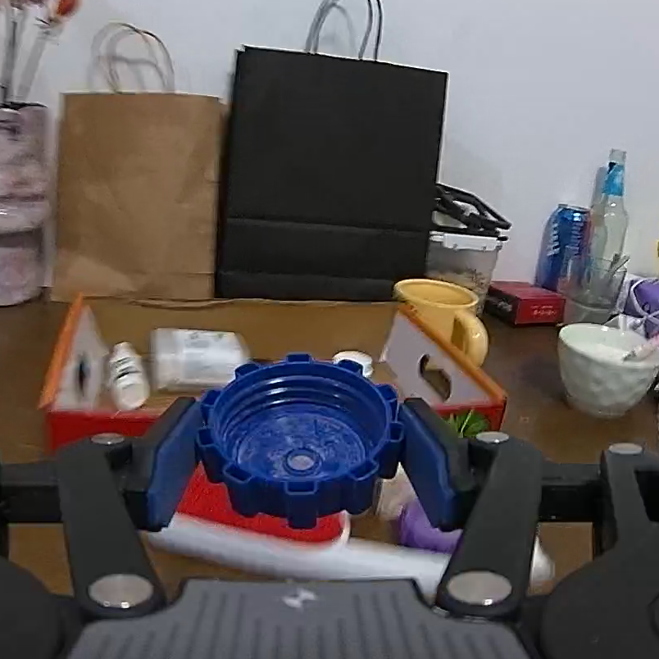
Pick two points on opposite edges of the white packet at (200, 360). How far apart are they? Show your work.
Real size ≈ 8.8 cm
Edges: (150, 360), (249, 360)
Size in pixels = 249 − 150 = 99 px
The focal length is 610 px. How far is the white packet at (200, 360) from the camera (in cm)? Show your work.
Depth = focal length × real size ÷ size in pixels = 610 × 8.8 ÷ 99 = 54.2 cm
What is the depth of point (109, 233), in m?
0.73
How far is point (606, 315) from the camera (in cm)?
77.0
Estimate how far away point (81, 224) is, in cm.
73.0
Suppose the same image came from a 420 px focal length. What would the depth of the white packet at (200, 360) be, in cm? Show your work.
Depth = focal length × real size ÷ size in pixels = 420 × 8.8 ÷ 99 = 37.3 cm
